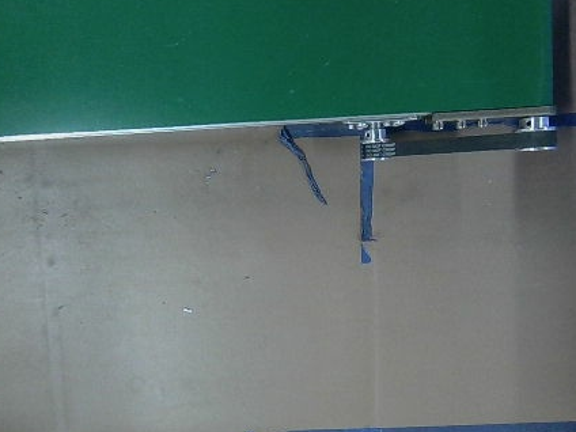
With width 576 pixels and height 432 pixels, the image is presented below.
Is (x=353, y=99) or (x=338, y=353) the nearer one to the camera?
(x=353, y=99)

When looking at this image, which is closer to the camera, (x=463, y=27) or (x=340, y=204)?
(x=463, y=27)

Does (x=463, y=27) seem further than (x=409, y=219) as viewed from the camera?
No

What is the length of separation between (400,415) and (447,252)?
0.135 metres

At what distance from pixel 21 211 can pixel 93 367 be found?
133 millimetres

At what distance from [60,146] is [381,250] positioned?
10.04 inches

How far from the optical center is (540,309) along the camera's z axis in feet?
1.593

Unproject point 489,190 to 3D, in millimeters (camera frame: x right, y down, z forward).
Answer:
(152, -19, 479)

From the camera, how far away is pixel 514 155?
0.477 meters

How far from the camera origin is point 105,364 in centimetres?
49.2

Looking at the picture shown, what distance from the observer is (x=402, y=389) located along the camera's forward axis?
0.491 m

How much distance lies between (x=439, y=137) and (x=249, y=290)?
0.182m

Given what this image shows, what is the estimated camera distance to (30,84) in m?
0.407

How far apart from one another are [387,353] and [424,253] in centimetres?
8.4

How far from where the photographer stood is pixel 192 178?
1.577ft

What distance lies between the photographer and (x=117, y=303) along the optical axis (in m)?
0.489

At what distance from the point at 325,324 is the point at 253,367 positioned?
0.066m

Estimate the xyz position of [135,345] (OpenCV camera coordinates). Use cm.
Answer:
(-12.0, 10.2, 49.1)

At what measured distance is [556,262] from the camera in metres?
0.483

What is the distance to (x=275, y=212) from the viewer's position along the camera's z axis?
48.2 cm

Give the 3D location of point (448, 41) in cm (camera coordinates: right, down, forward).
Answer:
(10.1, -10.9, 40.2)
